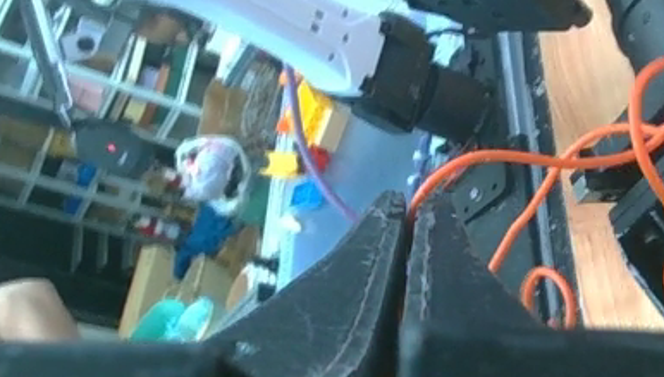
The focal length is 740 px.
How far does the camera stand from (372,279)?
9.8cm

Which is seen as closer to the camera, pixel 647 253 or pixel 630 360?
pixel 630 360

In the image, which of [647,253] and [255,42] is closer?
[647,253]

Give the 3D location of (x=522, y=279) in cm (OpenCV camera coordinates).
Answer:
(14.3, 6.8, 54.7)

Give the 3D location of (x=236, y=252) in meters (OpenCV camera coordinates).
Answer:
(-0.448, 0.301, 3.737)

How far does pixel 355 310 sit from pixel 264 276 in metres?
0.983

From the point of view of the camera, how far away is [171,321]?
280.7 centimetres

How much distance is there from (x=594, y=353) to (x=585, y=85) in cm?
54.8

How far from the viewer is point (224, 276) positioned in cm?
364.2

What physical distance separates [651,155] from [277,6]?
34.7 cm

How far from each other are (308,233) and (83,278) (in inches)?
186.42

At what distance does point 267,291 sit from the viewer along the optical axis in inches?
39.82

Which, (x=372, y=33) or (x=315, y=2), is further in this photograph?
(x=372, y=33)

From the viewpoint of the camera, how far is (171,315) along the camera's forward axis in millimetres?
2832

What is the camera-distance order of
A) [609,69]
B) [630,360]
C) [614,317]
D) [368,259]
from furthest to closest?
[609,69] > [614,317] > [368,259] > [630,360]

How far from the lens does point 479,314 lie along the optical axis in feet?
0.274

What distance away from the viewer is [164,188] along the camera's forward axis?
5.152 m

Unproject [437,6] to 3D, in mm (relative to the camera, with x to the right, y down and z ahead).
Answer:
(45, -77, 303)

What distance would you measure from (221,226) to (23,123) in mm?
2022

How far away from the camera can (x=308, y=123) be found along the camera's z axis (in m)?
1.027

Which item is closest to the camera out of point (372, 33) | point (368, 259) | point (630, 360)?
point (630, 360)

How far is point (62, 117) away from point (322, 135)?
0.322 meters

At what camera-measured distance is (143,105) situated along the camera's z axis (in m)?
4.385
